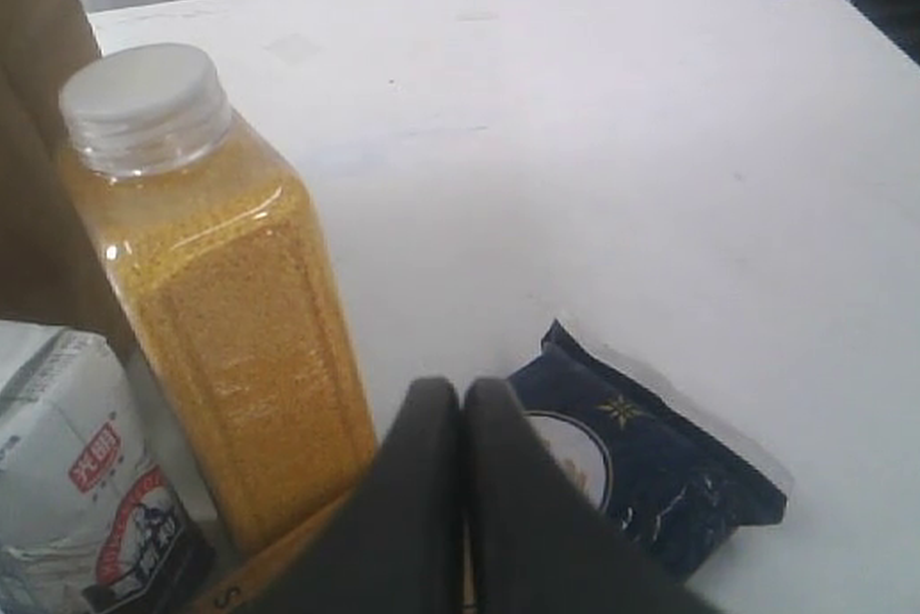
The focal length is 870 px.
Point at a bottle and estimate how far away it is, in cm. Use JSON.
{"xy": [201, 223], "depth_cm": 21.9}
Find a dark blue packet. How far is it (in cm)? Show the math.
Position in the image: (645, 463)
Edges: (524, 369), (731, 534)
Span in the image = √((731 - 524)² + (534 - 369)²) = 265 px
Actual span ≈ 8.5 cm
Depth = focal length · actual span / span in the image = 870 · 8.5 / 265 = 27.9 cm
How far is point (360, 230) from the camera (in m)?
0.418
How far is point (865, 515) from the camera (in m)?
0.267
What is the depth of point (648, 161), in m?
0.436
